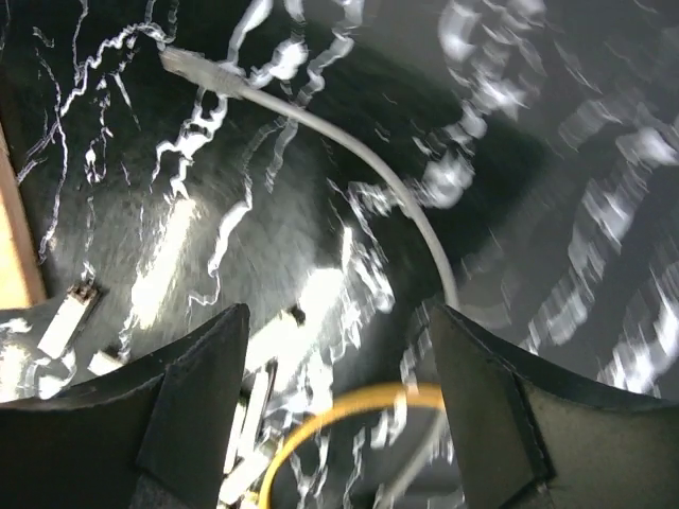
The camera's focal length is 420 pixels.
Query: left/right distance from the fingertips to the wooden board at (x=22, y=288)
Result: Left by 7.8 inches
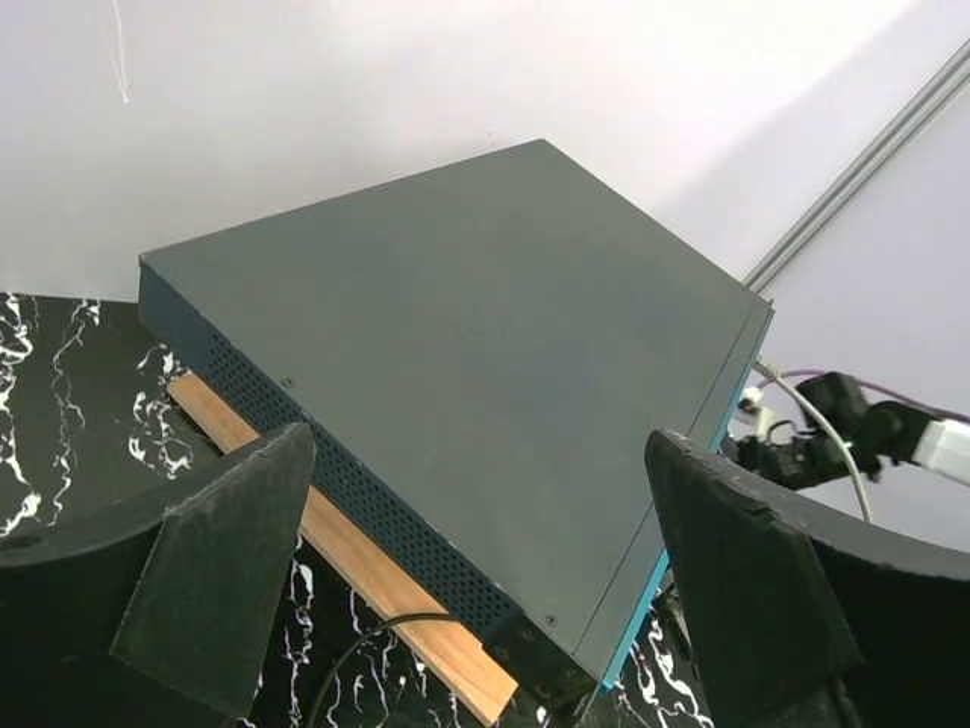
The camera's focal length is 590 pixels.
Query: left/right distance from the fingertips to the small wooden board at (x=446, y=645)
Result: Left by 1.4 inches
